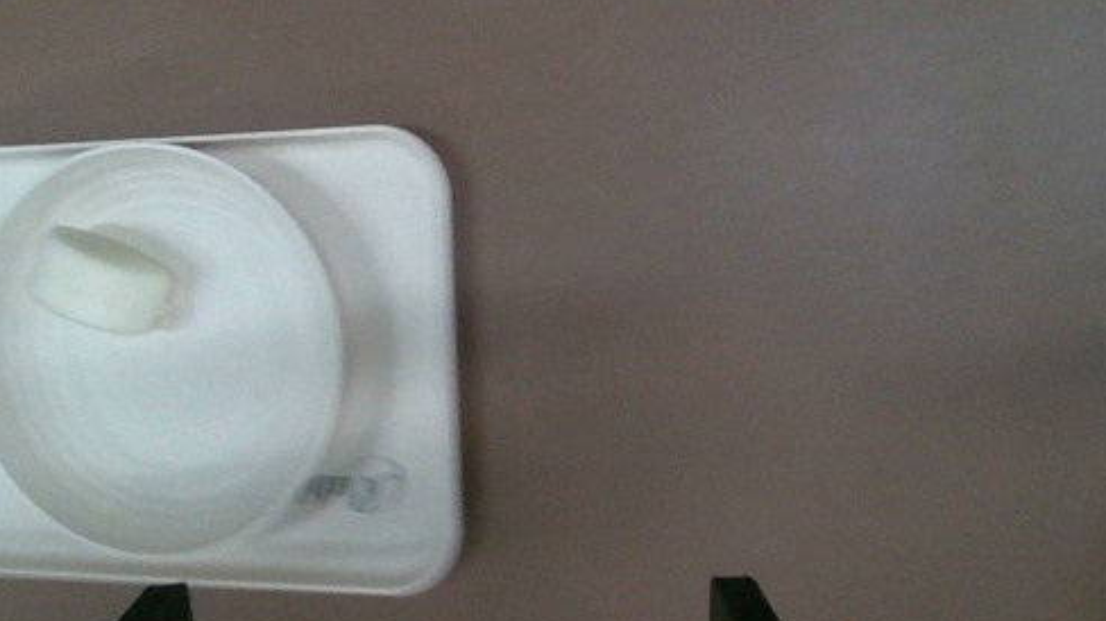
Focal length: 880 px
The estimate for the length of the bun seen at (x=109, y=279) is 61 mm.
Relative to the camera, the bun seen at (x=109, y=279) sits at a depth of 403 mm.
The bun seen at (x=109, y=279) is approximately 41 mm in width.
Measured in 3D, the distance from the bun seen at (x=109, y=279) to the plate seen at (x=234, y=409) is 85 mm.
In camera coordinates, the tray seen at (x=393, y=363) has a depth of 416 mm.
